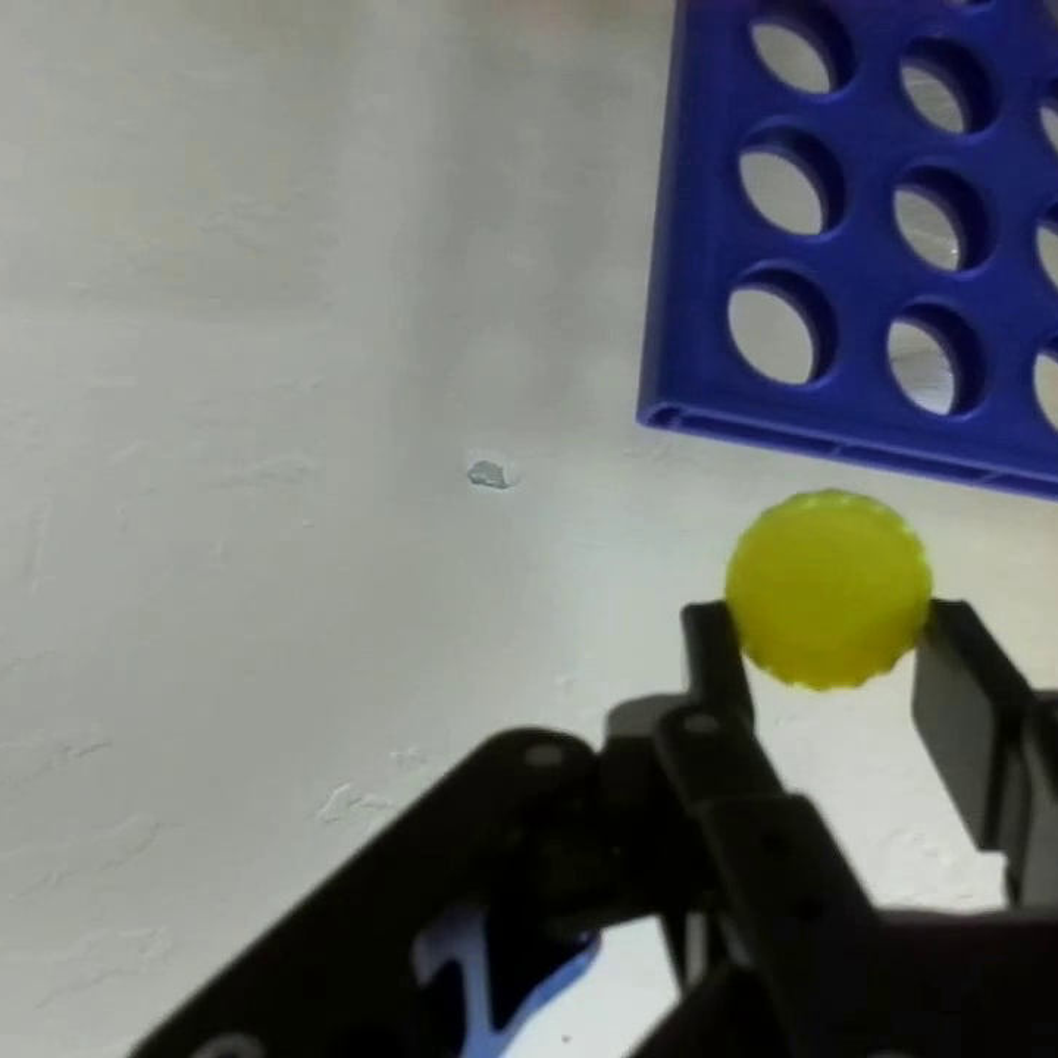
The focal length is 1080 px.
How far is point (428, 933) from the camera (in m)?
0.09
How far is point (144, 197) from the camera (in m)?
0.33
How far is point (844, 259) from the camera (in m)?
0.22
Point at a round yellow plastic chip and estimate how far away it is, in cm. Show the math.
Pixel: (830, 575)
Edge pixels: (796, 495), (862, 682)
Size in the image = sqrt((862 - 796)^2 + (682 - 495)^2) = 198 px
Physical size ≈ 3.0 cm
Depth = focal length * physical size / size in the image = 1080 * 3.0 / 198 = 16.4 cm
